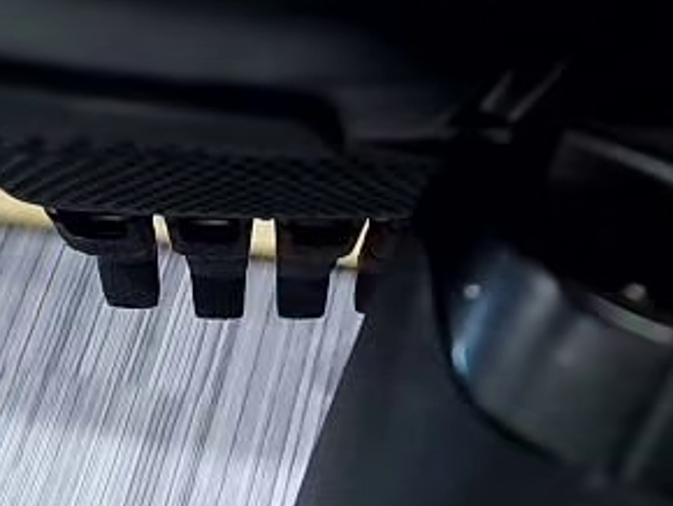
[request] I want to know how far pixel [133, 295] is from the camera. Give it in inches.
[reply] 6.6 inches
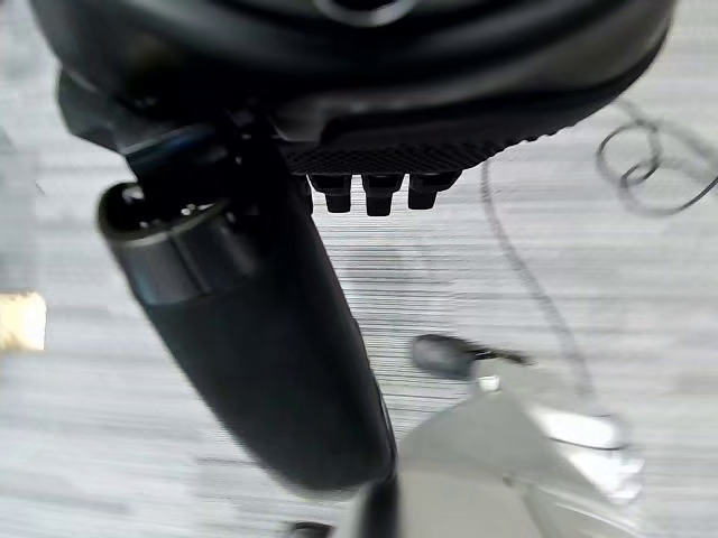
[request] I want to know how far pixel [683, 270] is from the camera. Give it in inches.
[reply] 22.0 inches
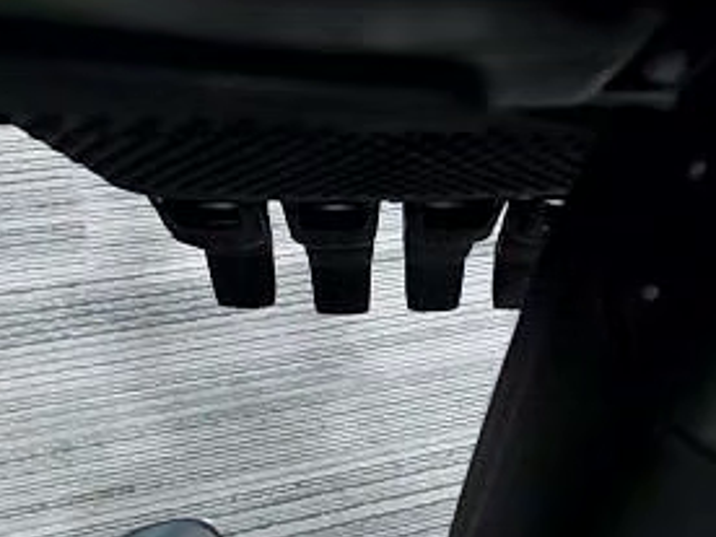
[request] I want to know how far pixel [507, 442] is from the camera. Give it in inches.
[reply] 2.3 inches
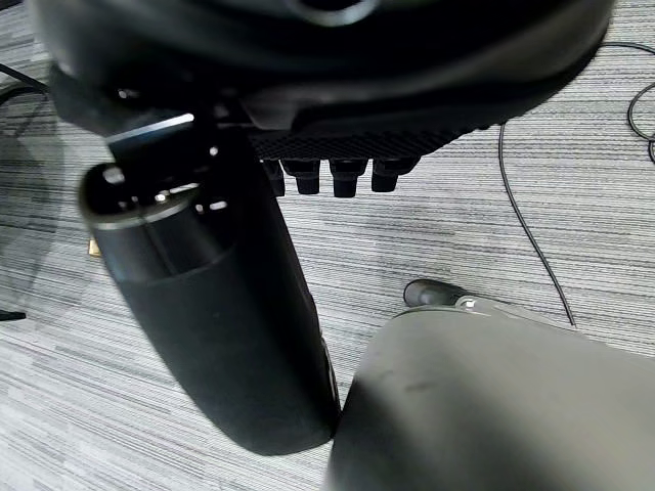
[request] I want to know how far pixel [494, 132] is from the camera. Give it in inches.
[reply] 23.1 inches
